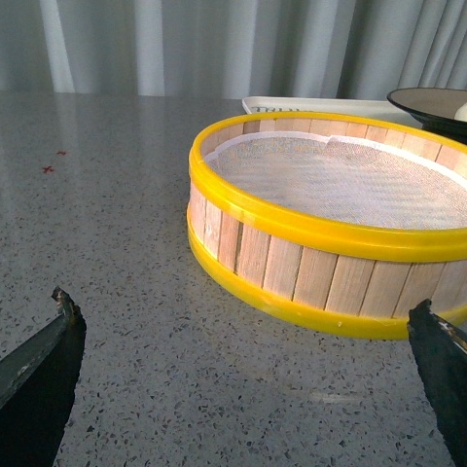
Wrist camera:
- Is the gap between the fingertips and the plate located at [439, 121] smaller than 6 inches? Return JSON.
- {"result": false}
